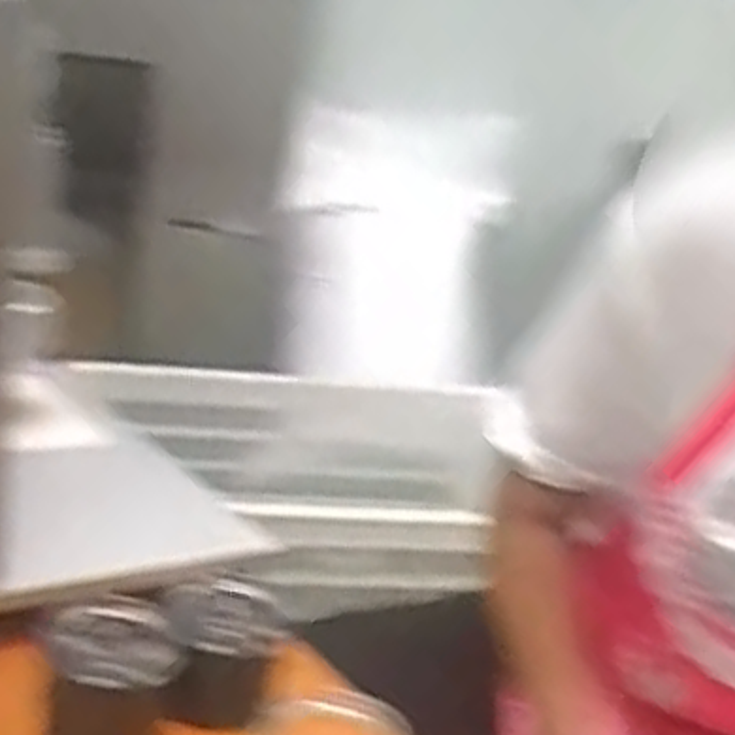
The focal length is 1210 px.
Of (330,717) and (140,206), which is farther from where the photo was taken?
(140,206)

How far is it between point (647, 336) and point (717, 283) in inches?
2.03

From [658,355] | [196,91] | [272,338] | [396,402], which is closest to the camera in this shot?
[658,355]

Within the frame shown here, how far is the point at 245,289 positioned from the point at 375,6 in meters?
0.451

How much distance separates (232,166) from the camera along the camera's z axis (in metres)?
1.848

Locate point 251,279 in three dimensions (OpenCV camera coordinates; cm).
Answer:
(-18.7, -13.6, 194.7)

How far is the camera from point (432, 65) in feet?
6.623

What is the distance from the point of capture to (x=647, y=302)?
79.4cm

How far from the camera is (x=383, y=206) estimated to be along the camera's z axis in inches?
81.38

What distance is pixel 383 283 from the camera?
6.947 feet

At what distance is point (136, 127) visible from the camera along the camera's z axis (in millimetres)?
1743

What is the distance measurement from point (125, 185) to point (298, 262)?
33.1 centimetres

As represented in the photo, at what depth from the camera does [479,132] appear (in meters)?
2.133

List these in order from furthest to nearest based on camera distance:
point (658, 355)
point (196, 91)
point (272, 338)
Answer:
point (272, 338) > point (196, 91) > point (658, 355)

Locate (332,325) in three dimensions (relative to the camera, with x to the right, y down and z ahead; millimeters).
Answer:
(-63, -68, 2091)

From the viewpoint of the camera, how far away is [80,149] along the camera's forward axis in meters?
1.712

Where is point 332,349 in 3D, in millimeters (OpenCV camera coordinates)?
(-63, -28, 2109)

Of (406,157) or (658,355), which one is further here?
(406,157)

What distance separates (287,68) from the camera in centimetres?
185.2

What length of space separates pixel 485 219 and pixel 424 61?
1.049 ft

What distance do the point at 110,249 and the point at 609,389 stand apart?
1.154m

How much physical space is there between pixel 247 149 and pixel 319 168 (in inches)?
5.42
